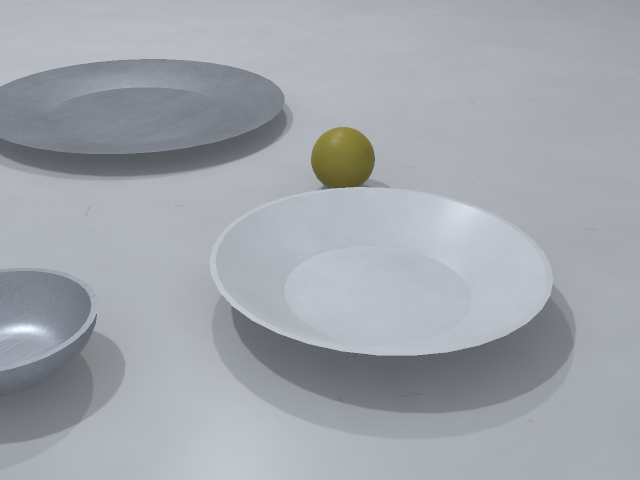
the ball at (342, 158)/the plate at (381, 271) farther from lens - The ball.
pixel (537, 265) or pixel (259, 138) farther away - Pixel (259, 138).
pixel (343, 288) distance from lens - 420 mm.
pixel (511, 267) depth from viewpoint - 420 mm.
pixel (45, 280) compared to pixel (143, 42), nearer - Pixel (45, 280).
